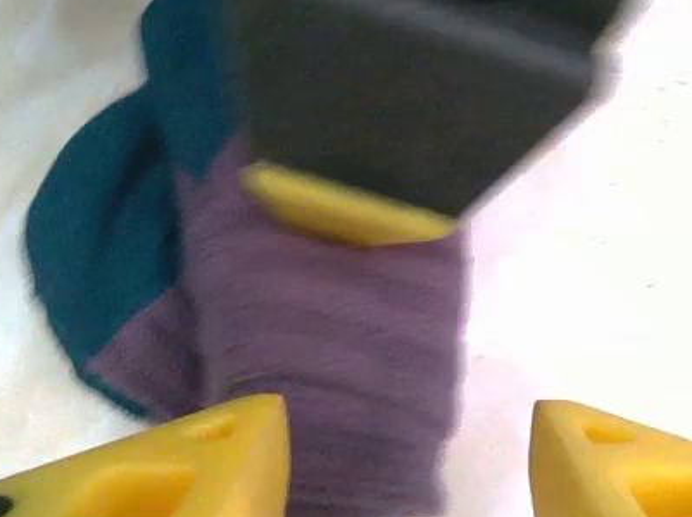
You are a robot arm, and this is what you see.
**Question:** Give me the fingertip distance to the purple fabric at (x=349, y=330). Answer in a sentence.
**Answer:** Right now, the purple fabric at (x=349, y=330) is 3.7 cm from the gripper tips.

